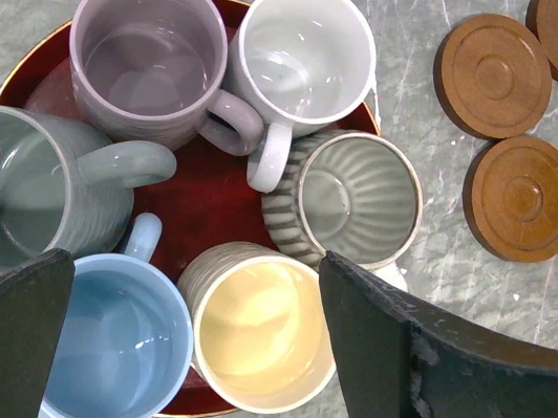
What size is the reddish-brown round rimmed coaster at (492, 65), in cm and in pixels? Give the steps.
True span ~ 10.7 cm
Opposite edges: (482, 15), (502, 137)
Apparent span = sqrt((502 - 482)**2 + (137 - 15)**2) = 124 px
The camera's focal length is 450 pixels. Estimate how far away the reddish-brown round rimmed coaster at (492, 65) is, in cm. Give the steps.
Depth = focal length * true span / apparent span = 450 * 10.7 / 124 = 38.8 cm
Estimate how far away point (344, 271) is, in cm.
12.2
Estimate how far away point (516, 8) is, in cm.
40.8
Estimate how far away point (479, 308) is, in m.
0.38
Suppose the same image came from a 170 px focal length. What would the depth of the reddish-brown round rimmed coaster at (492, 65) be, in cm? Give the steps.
Depth = focal length * true span / apparent span = 170 * 10.7 / 124 = 14.7 cm
